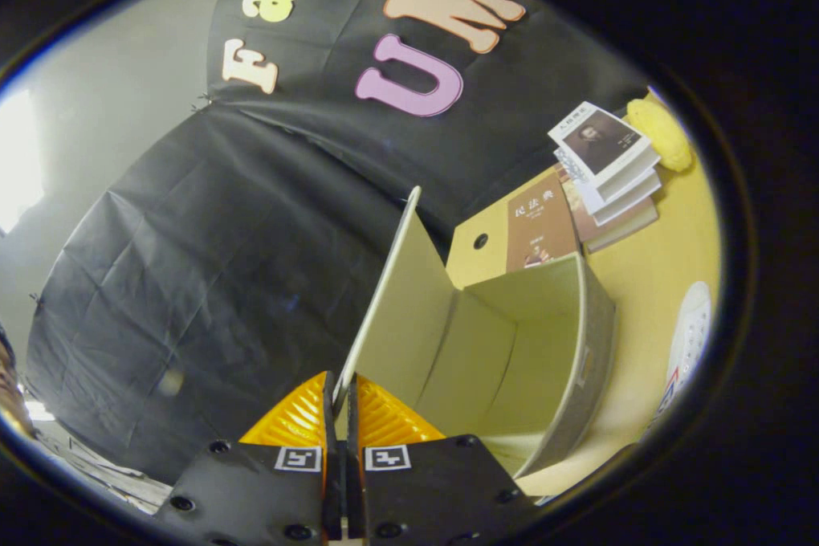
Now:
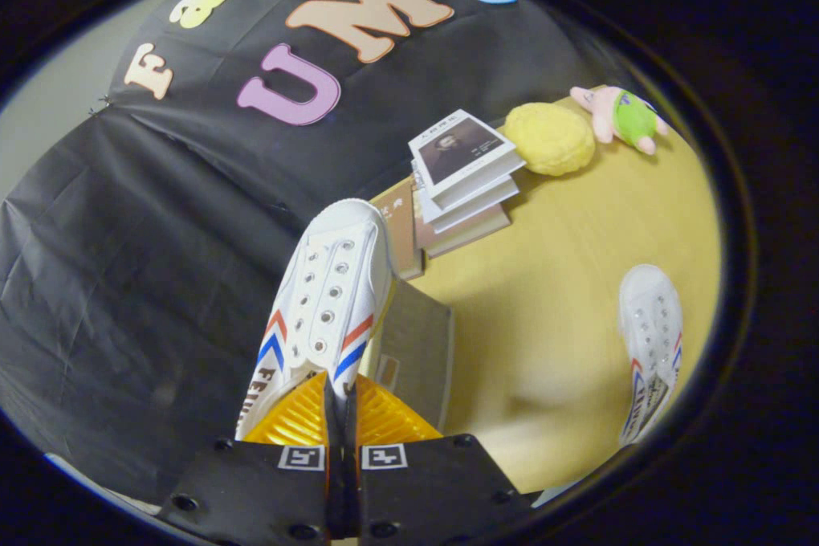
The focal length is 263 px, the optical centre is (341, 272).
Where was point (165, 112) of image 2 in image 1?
[278, 106]
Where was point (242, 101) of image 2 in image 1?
[361, 92]
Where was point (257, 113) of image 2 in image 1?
[379, 104]
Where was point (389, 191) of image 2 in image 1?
[532, 183]
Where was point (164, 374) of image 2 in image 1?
[280, 368]
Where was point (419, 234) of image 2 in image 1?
[580, 227]
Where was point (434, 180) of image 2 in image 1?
[593, 170]
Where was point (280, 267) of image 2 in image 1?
hidden
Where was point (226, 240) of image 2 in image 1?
[359, 234]
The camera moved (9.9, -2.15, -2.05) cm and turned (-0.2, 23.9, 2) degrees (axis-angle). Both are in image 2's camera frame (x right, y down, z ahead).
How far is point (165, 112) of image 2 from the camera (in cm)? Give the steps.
In image 1: (278, 106)
Lens distortion: too large to triangulate
Depth ≈ 65.9 cm
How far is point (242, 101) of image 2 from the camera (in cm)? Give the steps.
In image 1: (361, 92)
Lens distortion: too large to triangulate
Depth ≈ 64.3 cm
